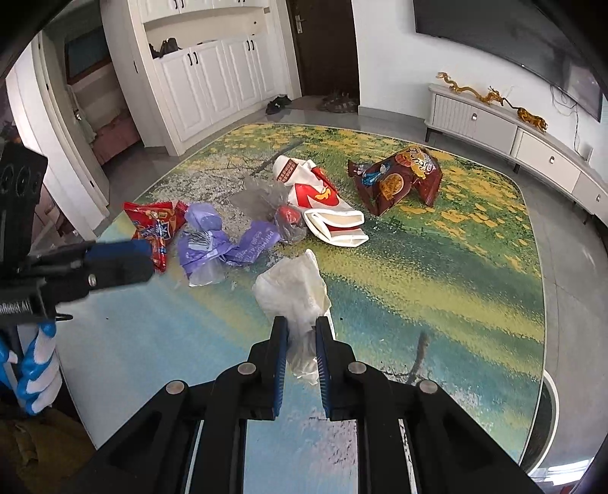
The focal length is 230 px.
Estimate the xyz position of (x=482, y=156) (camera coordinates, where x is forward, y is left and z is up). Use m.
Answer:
(1.132, -1.274, 0.758)

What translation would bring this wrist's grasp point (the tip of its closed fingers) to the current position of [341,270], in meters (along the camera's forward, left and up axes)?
(0.062, -0.033, 0.031)

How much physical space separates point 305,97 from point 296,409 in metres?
2.95

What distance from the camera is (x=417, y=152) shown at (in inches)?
8.31

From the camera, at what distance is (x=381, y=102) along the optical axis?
4.913 feet

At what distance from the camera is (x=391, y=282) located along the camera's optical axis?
0.581 ft

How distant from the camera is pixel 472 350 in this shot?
130 mm

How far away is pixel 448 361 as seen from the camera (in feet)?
0.43

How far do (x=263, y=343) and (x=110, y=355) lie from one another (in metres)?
0.20

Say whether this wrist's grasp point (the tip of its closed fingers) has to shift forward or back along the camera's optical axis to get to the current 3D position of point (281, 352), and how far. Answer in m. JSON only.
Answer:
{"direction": "back", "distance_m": 0.037}

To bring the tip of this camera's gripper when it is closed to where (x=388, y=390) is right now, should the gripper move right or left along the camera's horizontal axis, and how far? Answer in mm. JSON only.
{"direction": "right", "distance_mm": 28}

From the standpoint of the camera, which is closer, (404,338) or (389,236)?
(404,338)

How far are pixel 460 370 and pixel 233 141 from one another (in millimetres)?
505

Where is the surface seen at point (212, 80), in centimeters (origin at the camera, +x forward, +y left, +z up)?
(149.8, 78.4, 164.8)

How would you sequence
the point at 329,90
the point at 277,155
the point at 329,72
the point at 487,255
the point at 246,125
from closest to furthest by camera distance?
the point at 487,255
the point at 277,155
the point at 246,125
the point at 329,72
the point at 329,90

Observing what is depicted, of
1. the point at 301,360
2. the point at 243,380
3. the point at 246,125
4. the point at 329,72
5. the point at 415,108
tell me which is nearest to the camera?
the point at 243,380

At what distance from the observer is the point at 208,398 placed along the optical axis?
68 millimetres

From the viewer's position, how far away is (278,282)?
13.8 cm

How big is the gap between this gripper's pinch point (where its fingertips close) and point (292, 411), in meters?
0.06

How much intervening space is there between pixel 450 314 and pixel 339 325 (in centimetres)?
8.8

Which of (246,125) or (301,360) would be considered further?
(246,125)

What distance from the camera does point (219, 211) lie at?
0.27 m

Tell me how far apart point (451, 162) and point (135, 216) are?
17.05 inches

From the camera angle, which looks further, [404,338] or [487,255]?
[487,255]

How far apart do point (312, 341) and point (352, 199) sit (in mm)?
177

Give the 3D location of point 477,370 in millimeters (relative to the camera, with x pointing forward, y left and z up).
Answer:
(119, -128, -76)

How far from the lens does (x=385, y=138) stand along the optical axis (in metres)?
0.35
